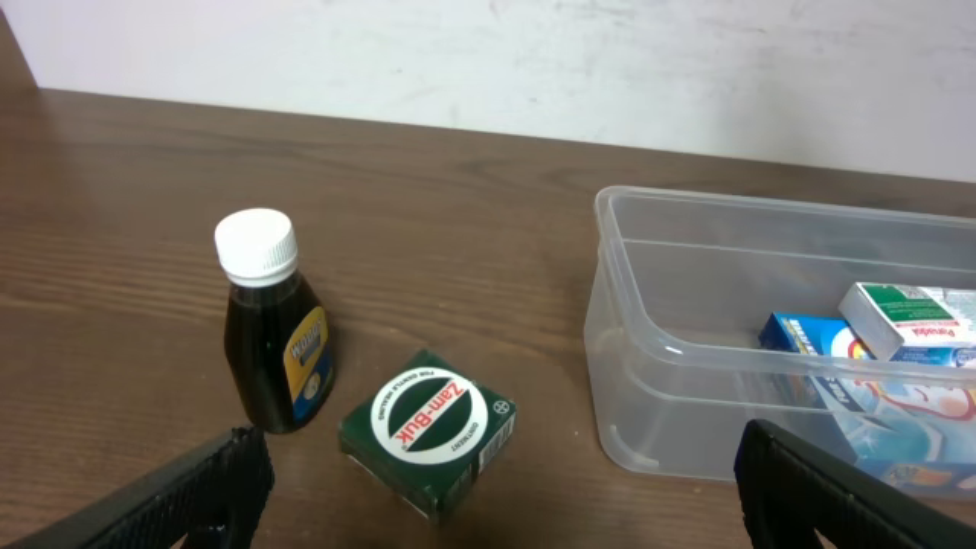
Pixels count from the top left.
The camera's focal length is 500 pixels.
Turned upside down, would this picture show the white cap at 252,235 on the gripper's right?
yes

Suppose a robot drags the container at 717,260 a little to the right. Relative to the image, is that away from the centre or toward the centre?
away from the centre

